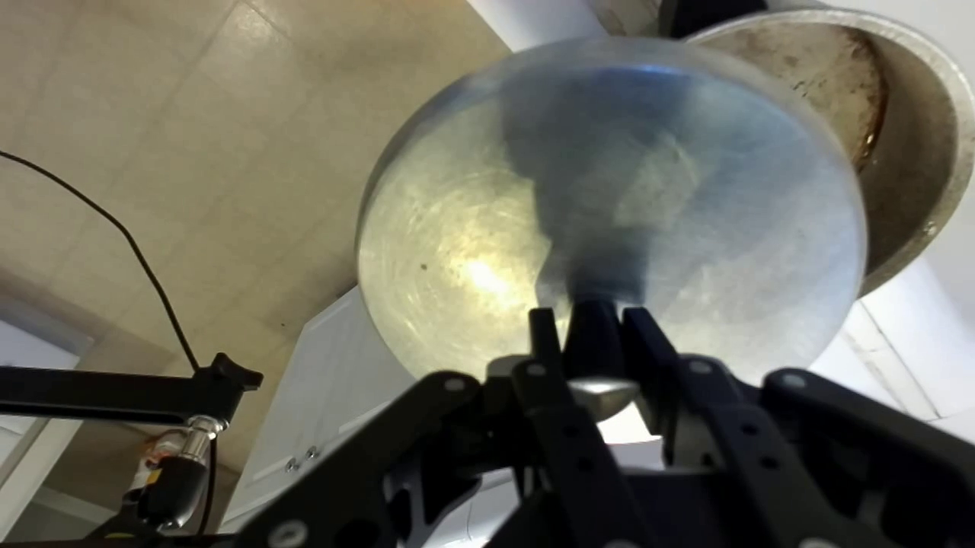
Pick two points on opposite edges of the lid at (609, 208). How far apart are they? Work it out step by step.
Physical span ~ 13.4 cm
Opposite edges: (362, 203), (864, 215)
Span in pixels = sqrt((864 - 362)**2 + (215 - 203)**2) = 502 px
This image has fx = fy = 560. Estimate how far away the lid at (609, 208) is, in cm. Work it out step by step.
Distance from the camera = focal length * physical span / span in pixels = 560 * 13.4 / 502 = 14.9 cm
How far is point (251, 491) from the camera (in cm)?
121.1
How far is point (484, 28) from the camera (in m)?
1.113
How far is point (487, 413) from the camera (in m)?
0.120
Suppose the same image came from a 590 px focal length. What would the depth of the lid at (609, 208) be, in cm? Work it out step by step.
Distance from the camera = focal length * physical span / span in pixels = 590 * 13.4 / 502 = 15.7 cm
